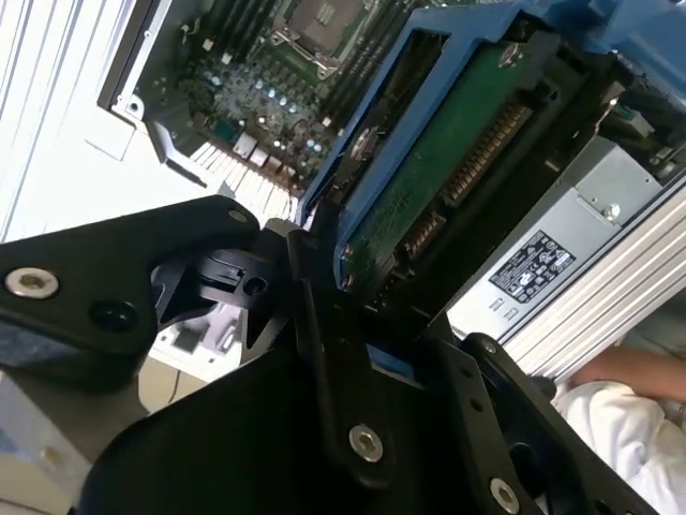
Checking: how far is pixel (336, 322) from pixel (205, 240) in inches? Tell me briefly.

A straight line from pixel (336, 322) to pixel (205, 240) would be 1.4 inches long.

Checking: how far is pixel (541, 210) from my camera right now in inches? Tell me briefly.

Pixel (541, 210) has a depth from the camera of 14.4 inches.

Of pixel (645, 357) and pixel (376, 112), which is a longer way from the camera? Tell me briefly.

Looking at pixel (645, 357) and pixel (376, 112), the one further back is pixel (645, 357).

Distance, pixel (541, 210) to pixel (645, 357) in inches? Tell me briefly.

Pixel (645, 357) lies at a distance from pixel (541, 210) of about 26.7 inches.

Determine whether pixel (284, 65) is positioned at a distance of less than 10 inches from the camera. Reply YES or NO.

NO

